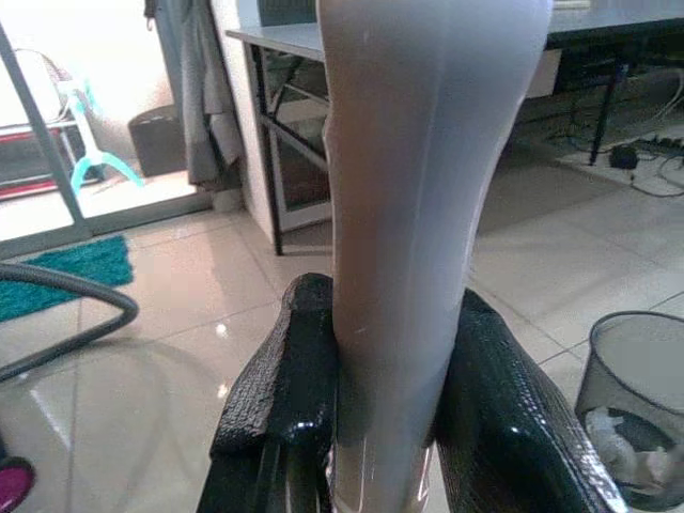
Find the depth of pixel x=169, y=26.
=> ~130.0 cm
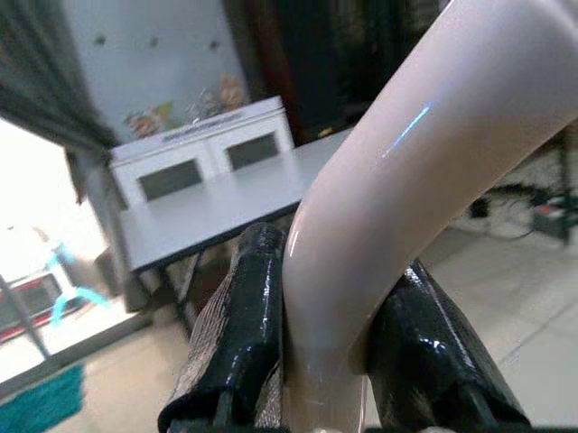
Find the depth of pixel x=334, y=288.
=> ~6.3 cm
